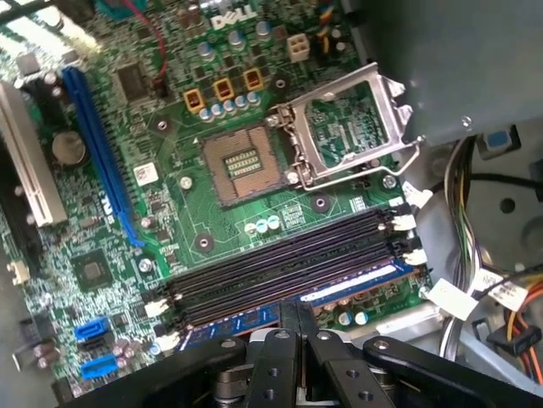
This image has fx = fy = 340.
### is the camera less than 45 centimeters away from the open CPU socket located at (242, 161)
yes

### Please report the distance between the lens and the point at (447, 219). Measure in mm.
212 millimeters from the camera.

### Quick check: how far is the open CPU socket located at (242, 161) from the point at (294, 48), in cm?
It's about 7.0 centimeters.

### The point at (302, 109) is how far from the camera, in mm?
Estimated at 193 millimeters.

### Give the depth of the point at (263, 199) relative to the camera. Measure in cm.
About 20.4 centimeters.

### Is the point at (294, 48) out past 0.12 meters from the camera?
yes

